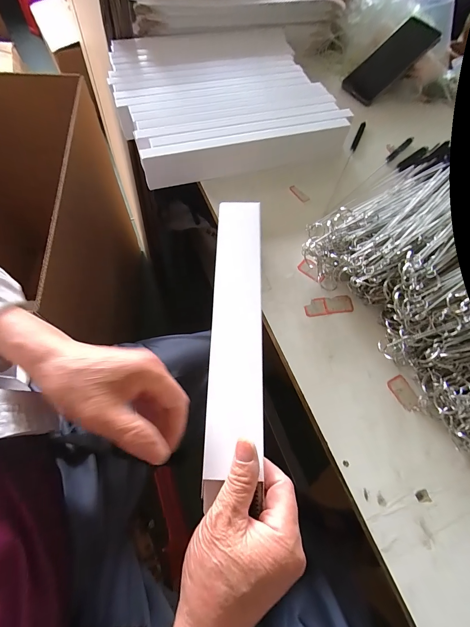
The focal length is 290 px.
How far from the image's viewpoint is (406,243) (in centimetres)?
32.7

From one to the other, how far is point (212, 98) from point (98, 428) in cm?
45.4

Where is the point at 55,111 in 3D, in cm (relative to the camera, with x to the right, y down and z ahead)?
(-46.1, -51.7, 74.9)

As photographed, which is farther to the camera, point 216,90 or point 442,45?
point 442,45

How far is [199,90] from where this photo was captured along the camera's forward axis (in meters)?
0.432

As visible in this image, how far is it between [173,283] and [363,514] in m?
1.054

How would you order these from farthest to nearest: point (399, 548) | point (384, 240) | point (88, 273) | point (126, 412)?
point (88, 273) → point (384, 240) → point (399, 548) → point (126, 412)

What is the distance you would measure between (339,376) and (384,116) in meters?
0.484

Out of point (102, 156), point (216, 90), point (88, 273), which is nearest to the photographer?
point (216, 90)

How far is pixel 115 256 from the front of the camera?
3.770ft

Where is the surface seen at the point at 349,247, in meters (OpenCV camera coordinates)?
(0.134, -0.078, 0.344)

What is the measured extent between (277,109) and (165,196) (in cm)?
60.0

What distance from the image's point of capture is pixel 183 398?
0.266 metres

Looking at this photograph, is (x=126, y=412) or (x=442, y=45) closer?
(x=126, y=412)

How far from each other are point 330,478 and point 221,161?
2.868 feet

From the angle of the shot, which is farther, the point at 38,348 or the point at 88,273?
the point at 88,273

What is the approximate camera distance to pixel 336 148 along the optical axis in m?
0.434

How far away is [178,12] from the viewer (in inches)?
20.58

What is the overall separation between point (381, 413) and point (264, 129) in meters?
0.396

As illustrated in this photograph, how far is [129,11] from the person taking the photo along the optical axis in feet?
1.669

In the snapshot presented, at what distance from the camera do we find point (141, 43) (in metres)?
0.472

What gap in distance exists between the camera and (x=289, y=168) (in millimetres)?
437

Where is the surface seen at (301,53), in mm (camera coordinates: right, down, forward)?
(131, -509, 573)
